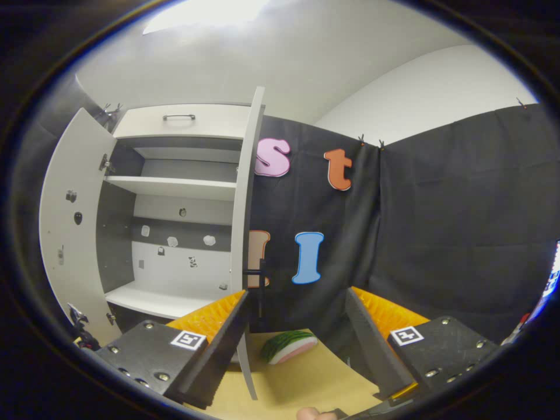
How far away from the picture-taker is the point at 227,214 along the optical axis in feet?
2.469

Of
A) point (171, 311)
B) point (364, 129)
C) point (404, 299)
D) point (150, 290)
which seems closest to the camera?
point (171, 311)

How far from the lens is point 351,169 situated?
3.301 feet

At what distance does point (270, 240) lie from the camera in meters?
0.866

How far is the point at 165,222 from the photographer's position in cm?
68.2

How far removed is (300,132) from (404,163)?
2.091 feet

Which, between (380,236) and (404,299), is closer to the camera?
(404,299)

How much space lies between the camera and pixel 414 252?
74.5cm

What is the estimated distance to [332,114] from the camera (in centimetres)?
199.5

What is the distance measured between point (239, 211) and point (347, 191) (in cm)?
86.0

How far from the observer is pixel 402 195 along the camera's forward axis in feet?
2.886

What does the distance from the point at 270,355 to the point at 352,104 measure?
247.5cm

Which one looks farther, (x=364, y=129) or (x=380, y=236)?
(x=364, y=129)

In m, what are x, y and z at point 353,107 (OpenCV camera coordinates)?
(0.765, -1.272, 1.628)

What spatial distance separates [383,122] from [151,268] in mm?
1905

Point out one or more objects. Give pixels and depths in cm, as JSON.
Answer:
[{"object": "watermelon slice toy", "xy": [288, 346], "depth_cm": 62.0}]

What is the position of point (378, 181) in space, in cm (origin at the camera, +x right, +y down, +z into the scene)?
(61.4, -21.0, 103.5)

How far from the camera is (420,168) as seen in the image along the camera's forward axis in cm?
77.6
